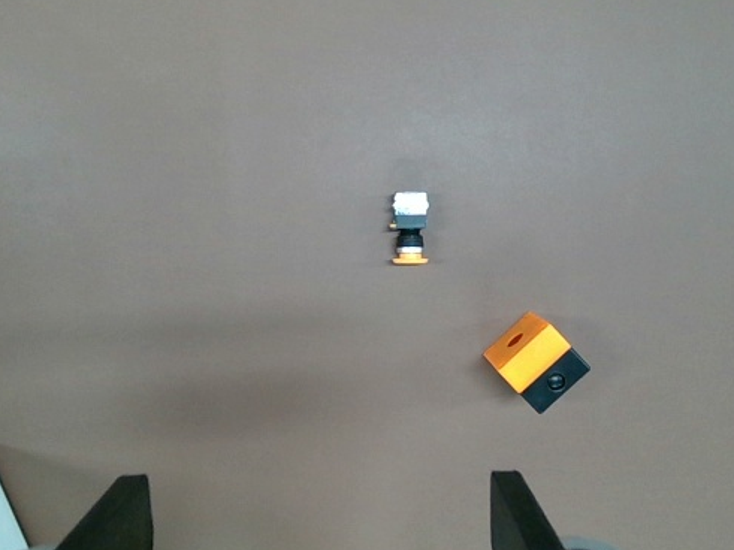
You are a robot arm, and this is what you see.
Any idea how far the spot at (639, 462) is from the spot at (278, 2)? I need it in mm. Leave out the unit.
660
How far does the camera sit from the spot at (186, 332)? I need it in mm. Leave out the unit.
653
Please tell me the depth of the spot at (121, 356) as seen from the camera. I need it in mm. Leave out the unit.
655
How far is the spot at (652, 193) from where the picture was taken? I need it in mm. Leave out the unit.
642
